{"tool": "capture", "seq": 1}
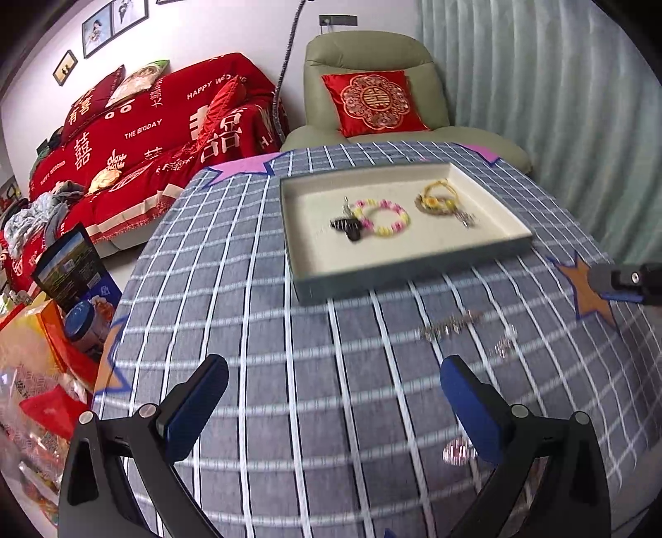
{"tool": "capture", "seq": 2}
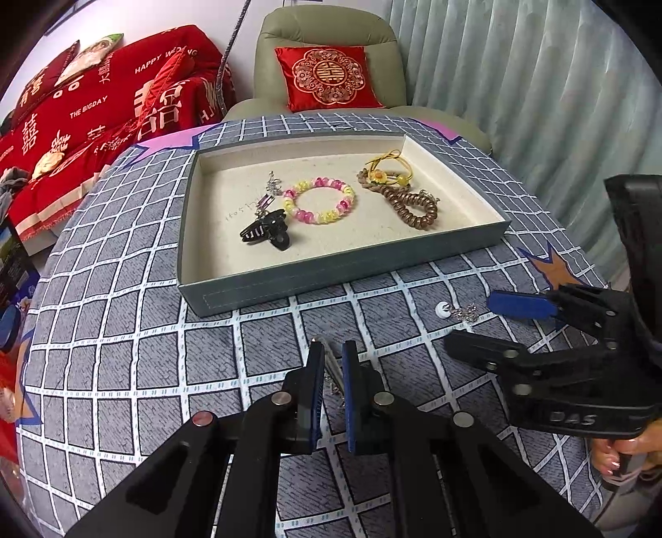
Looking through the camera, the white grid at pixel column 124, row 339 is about 134 mm away.
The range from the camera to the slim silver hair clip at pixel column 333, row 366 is 139 mm.
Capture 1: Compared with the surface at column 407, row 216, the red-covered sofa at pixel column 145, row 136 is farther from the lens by 772 mm.
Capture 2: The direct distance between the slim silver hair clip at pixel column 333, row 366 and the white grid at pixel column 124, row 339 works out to 150 mm.
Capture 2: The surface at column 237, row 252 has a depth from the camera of 187 mm.
